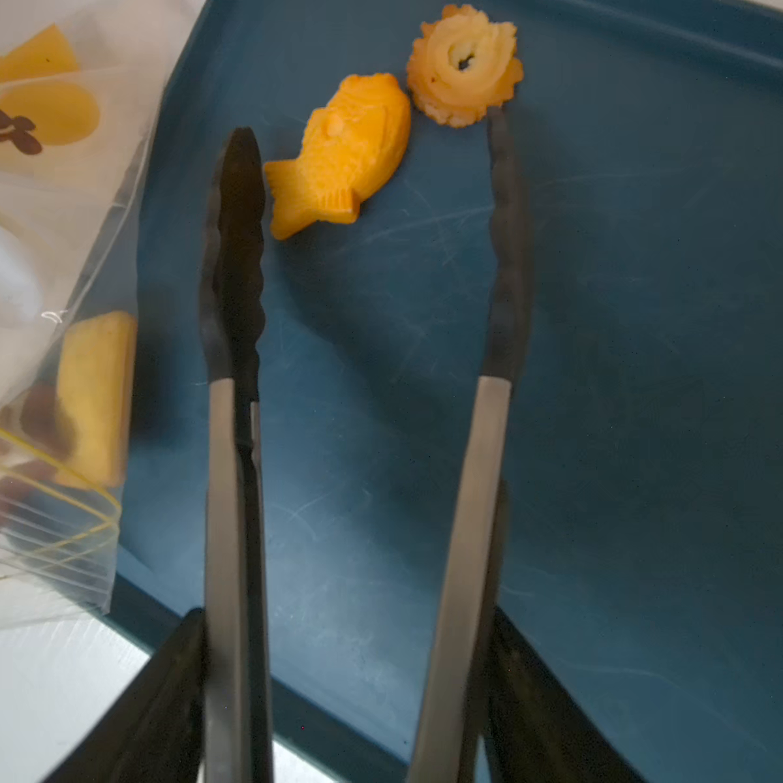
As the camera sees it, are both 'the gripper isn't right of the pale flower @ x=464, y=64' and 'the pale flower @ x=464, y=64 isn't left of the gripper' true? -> yes
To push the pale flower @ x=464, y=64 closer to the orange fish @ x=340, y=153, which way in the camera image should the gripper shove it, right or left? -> left
